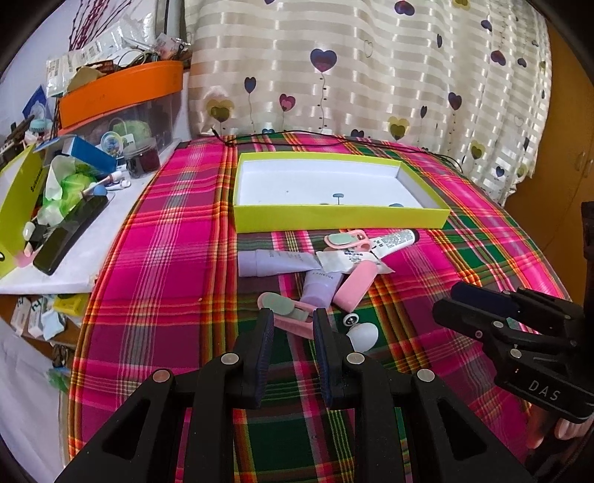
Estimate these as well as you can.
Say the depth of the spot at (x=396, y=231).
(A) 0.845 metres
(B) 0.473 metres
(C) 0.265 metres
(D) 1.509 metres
(C) 0.265 metres

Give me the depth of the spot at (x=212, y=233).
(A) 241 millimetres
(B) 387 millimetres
(A) 241 millimetres

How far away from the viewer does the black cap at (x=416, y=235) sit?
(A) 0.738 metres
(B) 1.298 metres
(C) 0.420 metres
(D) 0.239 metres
(D) 0.239 metres

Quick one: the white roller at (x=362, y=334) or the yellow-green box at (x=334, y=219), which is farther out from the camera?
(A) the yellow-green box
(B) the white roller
(A) the yellow-green box

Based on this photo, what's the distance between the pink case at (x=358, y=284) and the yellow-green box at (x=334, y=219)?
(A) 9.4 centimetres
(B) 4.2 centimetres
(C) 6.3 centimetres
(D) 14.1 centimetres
(A) 9.4 centimetres

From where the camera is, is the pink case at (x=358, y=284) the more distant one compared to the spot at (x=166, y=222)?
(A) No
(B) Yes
(A) No

